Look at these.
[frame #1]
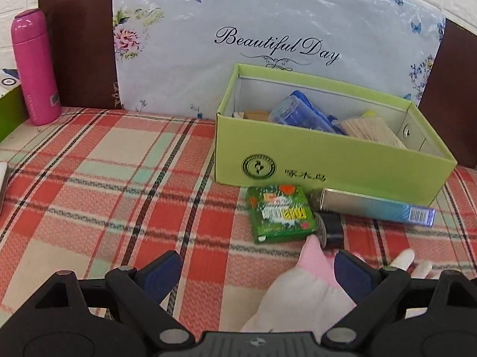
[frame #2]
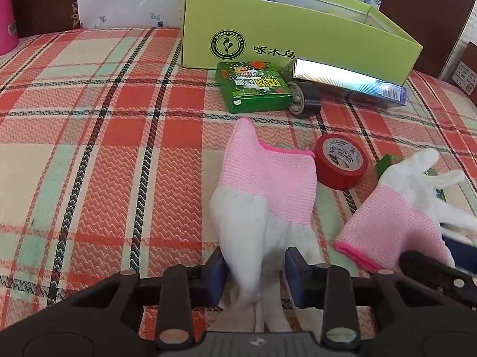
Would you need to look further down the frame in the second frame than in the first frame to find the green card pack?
no

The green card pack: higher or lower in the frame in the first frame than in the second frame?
lower

